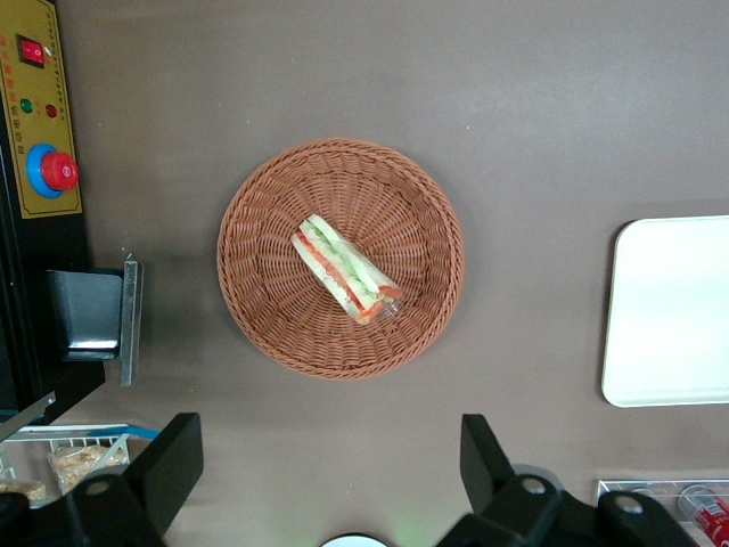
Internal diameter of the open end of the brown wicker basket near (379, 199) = 27.3 cm
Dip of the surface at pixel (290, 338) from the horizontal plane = 55°
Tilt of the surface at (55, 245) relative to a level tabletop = 86°
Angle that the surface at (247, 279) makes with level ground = 57°
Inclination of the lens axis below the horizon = 76°
